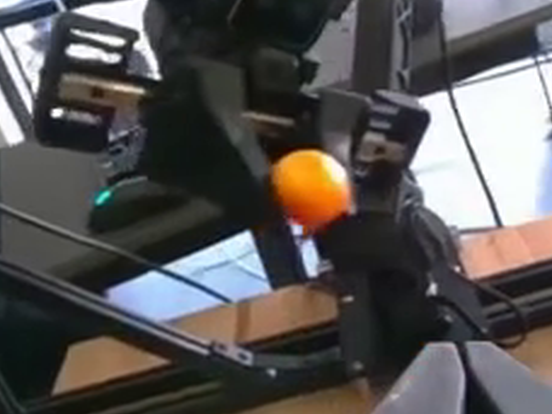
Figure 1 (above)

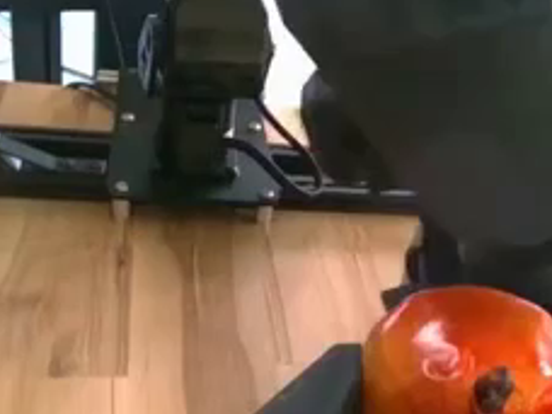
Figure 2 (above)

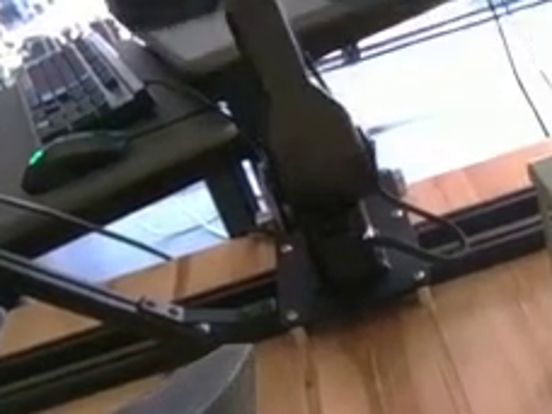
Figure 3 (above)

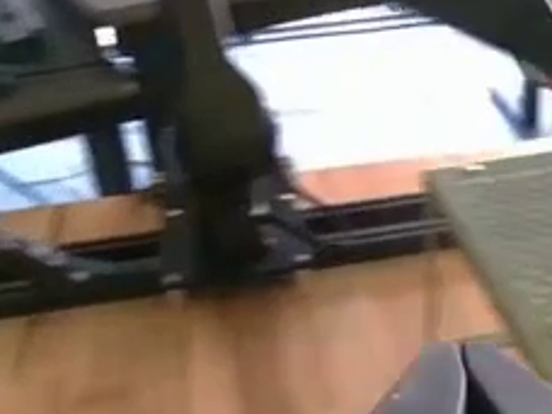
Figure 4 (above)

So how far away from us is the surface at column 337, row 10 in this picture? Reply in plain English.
The camera depth at the surface at column 337, row 10 is 102.5 centimeters.
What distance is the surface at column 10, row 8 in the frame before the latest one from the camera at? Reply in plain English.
The camera is separated from the surface at column 10, row 8 in the frame before the latest one by 351.6 centimeters.
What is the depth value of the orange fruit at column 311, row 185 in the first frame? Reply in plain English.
From where the picture was taken, the orange fruit at column 311, row 185 in the first frame is about 30.2 centimeters away.
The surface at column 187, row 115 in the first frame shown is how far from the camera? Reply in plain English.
The picture puts the surface at column 187, row 115 in the first frame shown at a depth of 33.4 centimeters.
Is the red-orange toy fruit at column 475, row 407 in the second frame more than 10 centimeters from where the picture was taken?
No
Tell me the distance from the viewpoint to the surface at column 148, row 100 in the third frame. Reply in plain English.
The z-distance from the camera to the surface at column 148, row 100 in the third frame is 104.0 centimeters.
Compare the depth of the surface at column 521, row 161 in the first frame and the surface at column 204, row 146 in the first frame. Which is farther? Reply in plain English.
Comparing the surface at column 521, row 161 in the first frame with the surface at column 204, row 146 in the first frame, the object at greater depth is the surface at column 521, row 161 in the first frame.
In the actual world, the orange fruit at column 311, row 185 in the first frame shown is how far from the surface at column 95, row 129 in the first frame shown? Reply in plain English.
The estimated distance from the surface at column 95, row 129 in the first frame shown to the orange fruit at column 311, row 185 in the first frame shown is 10.6 centimeters.
